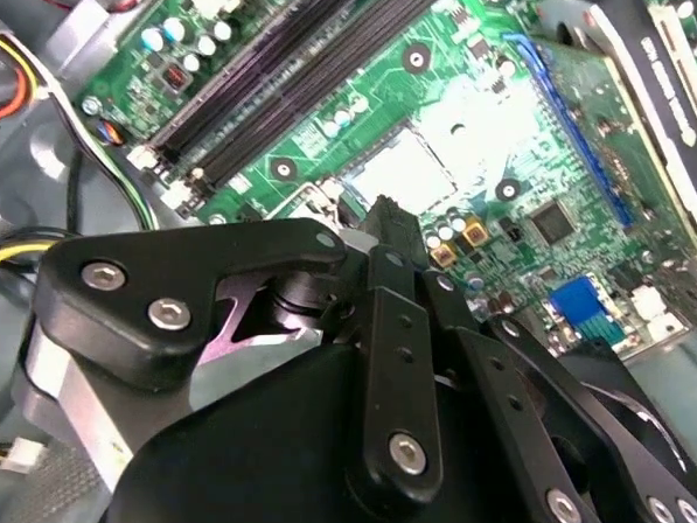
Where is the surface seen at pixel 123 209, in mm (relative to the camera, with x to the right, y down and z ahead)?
(-115, -26, 235)

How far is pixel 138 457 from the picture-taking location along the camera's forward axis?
5.7cm

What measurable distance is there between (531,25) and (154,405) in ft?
0.62

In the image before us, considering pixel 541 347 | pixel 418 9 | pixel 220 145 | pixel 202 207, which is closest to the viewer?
pixel 541 347

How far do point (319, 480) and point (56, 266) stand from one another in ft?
0.17

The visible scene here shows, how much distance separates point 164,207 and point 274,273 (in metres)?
0.15

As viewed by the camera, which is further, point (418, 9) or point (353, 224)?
point (353, 224)

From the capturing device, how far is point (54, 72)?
0.20 m

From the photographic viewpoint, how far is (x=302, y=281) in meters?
0.11

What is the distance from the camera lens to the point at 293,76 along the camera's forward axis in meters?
0.19

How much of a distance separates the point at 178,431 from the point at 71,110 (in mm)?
179

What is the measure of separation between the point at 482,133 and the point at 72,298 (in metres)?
0.18

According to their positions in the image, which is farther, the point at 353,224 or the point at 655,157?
the point at 353,224

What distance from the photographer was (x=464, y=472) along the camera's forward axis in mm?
75

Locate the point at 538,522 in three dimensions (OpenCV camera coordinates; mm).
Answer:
(26, 35, 62)

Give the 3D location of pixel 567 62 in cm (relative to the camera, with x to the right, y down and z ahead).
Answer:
(7.3, -6.6, 15.0)

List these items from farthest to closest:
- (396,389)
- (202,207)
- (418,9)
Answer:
(202,207)
(418,9)
(396,389)

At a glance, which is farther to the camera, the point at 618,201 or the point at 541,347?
the point at 618,201

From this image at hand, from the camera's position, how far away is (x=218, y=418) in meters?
0.07

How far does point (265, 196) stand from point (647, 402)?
0.592 feet

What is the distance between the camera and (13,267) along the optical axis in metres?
0.25

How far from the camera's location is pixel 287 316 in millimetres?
116

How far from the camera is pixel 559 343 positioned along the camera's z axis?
0.25 metres
